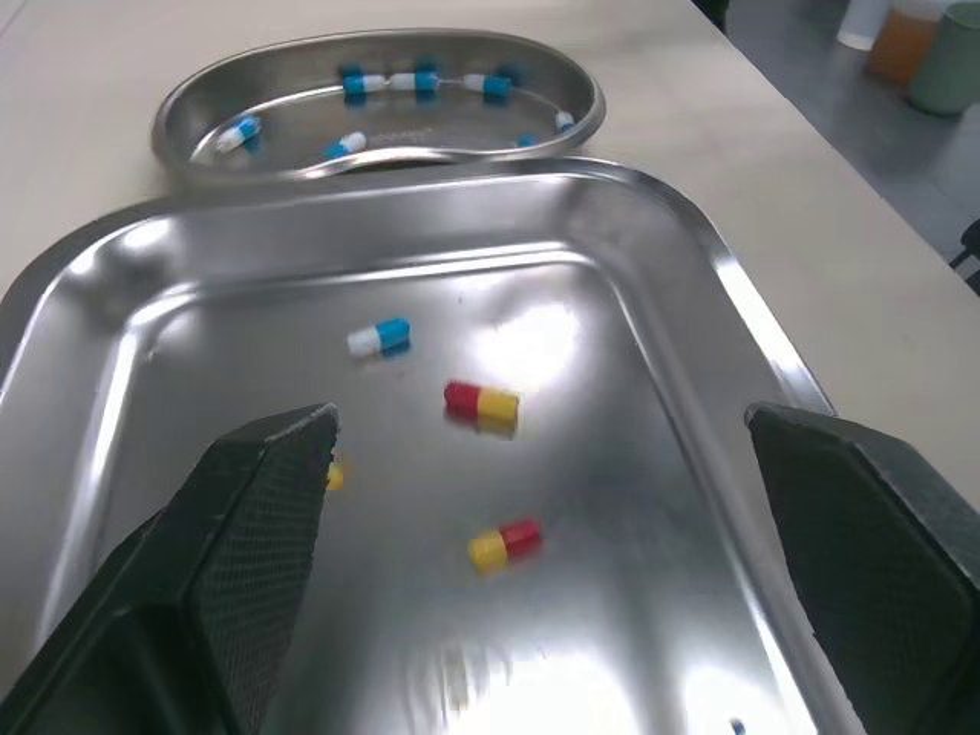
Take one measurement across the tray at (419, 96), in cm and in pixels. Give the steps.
True size ≈ 18.1 cm
Edges: (155, 121), (594, 81)
Apparent size = √((594 − 155)² + (121 − 81)²) = 441 px
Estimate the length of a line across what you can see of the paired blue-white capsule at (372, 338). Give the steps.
True size ≈ 1.9 cm
Edges: (347, 346), (409, 328)
Apparent size = √((409 − 347)² + (346 − 328)²) = 65 px
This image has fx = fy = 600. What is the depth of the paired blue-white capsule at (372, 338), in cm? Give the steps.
Depth = focal length × true size ÷ apparent size = 600 × 1.9 ÷ 65 = 17.5 cm
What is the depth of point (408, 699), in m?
0.123
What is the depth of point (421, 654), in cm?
12.8
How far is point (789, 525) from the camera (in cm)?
8.6
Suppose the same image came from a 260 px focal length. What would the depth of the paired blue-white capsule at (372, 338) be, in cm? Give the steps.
Depth = focal length × true size ÷ apparent size = 260 × 1.9 ÷ 65 = 7.6 cm
